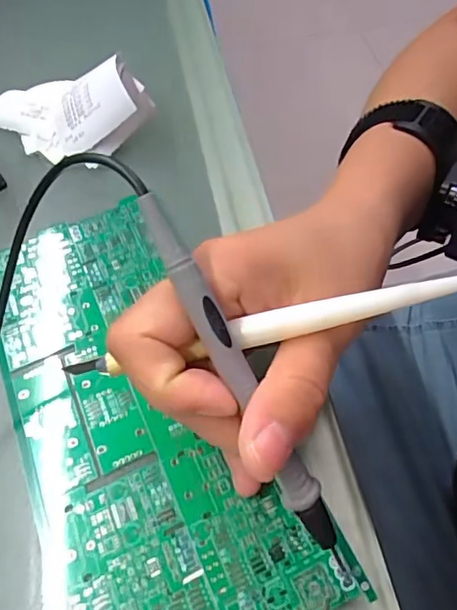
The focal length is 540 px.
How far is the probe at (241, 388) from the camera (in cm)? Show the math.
Edge pixels: (145, 188), (337, 556)
Actual span ≈ 13.4 cm
Apparent span = √((337 - 145)² + (556 - 188)²) = 415 px
Depth = focal length × actual span / apparent span = 540 × 13.4 / 415 = 17.4 cm
